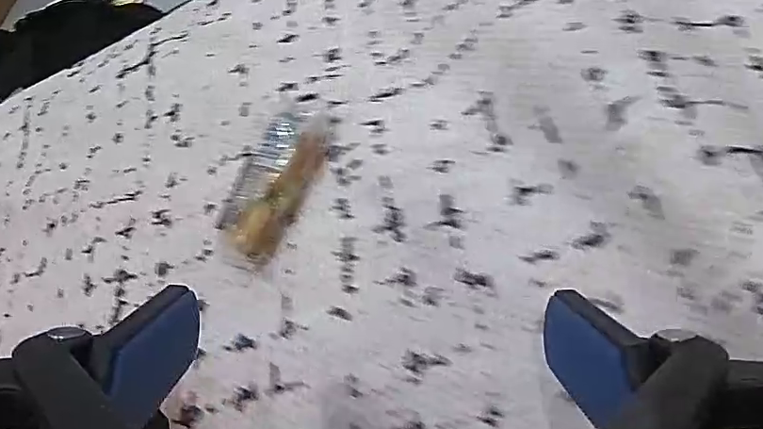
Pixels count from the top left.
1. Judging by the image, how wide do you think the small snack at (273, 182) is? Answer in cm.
Roughly 2.5cm.
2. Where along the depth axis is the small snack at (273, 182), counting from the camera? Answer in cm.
Roughly 24.3cm.
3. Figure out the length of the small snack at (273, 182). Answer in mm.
Roughly 53mm.
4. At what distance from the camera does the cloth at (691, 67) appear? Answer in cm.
Roughly 19.6cm.
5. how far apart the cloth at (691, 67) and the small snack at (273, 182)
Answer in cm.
Roughly 14.3cm.
